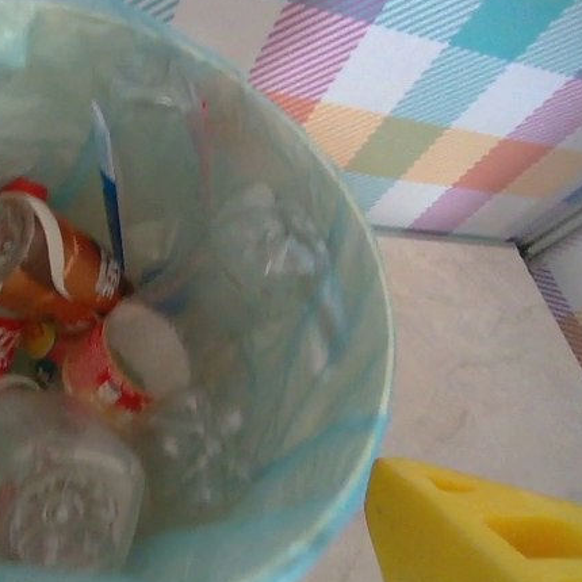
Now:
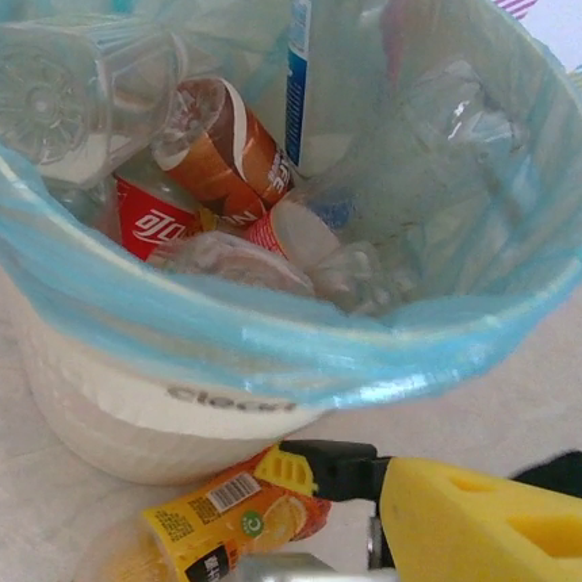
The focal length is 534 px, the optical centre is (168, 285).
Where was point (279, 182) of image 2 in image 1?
[108, 289]
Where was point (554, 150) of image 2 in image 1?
[350, 276]
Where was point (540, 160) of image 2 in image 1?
[340, 283]
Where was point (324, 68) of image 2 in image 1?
[143, 160]
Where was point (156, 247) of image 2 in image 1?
out of view
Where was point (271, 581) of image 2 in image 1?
out of view
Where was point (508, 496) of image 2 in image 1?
on the gripper
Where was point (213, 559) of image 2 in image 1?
out of view
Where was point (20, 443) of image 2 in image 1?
out of view
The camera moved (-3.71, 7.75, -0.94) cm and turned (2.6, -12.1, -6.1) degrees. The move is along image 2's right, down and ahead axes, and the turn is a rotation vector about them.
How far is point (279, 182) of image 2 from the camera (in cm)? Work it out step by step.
Match in image 1: (108, 289)
Lens distortion: small
Corrected for the turn = (108, 289) rotated by (-2.6, 12.1, 6.1) degrees = (220, 313)
Disparity in y = 313 − 182 = 131 px
Pixels from centre = 313 − 285 = 28 px
Depth = (focal length × move down − pixels from centre × move ahead) / disparity = (534 × 7.75 − 28 × (-0.94)) / 131 = (4138.5 − (-26.32)) / 131 = 4164.82 / 131 = 31.8 cm
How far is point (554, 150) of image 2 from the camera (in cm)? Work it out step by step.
Match in image 1: (350, 276)
Lens distortion: too large to triangulate
Depth ≈ 23.2 cm
